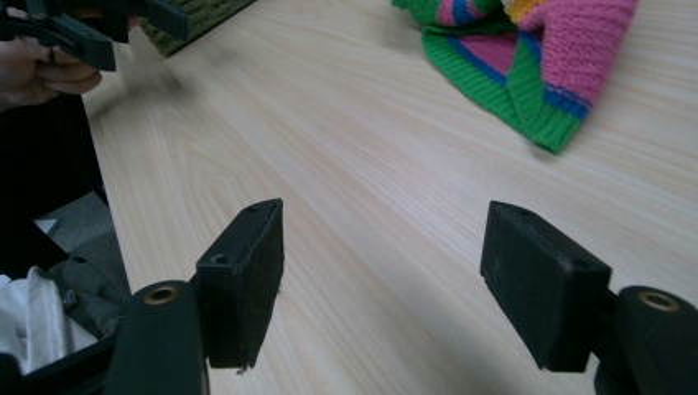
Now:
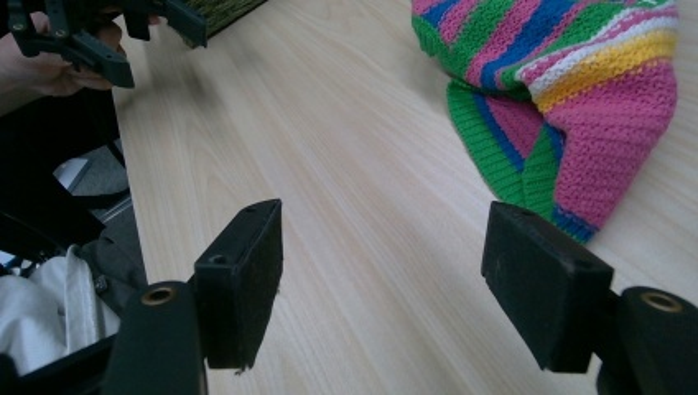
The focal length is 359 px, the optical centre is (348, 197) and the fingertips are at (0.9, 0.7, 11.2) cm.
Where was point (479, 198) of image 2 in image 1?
[471, 115]
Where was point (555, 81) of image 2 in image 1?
out of view
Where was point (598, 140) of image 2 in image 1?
[575, 16]
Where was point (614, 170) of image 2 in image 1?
[596, 44]
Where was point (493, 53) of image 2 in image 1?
out of view
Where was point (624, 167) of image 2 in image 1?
[604, 42]
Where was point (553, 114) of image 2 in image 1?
[527, 17]
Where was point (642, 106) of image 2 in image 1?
out of view
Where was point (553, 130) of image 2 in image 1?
[530, 38]
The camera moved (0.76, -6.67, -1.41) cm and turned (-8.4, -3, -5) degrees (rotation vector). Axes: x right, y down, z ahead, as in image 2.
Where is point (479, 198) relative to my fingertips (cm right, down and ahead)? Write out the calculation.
In image 1: (471, 115)
Lens distortion: small
Corrected for the turn = (471, 115) rotated by (8.4, 3, 5) degrees = (508, 68)
Shift in y = 68 - 198 = -130 px
Pixels from centre = 68 - 197 = -129 px
Depth = (focal length * move down - pixels from centre * move ahead) / shift = (359 * (-6.67) - (-129) * (-1.41)) / (-130) = (-2394.53 - 181.89) / (-130) = -2576.42 / (-130) = 19.8 cm
Right of the camera = (x - centre x) * depth / focal length = (479 - 348) * 19.8 / 359 = 7.2 cm
Down from the camera = (y - centre y) * depth / focal length = (198 - 197) * 19.8 / 359 = 0.1 cm
Offset = (right, down, depth) - fingertips = (7.2, 0.1, 19.8) - (0.9, 0.7, 11.2) = (6.3, -0.6, 8.6) cm
If I closed now, would that point be between the fingertips? no
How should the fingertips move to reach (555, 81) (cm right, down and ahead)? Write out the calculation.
In image 1: out of view, so can't triangulate
Depth ~ 16.9 cm
Right of the camera = (x - centre x) * depth / focal length = (555 - 348) * 16.9 / 359 = 9.7 cm
Down from the camera = (y - centre y) * depth / focal length = (81 - 197) * 16.9 / 359 = -5.5 cm
Offset = (right, down, depth) - fingertips = (9.7, -5.5, 16.9) - (0.9, 0.7, 11.2) = (8.8, -6.2, 5.7) cm
If I closed now, would that point be between the fingertips? no
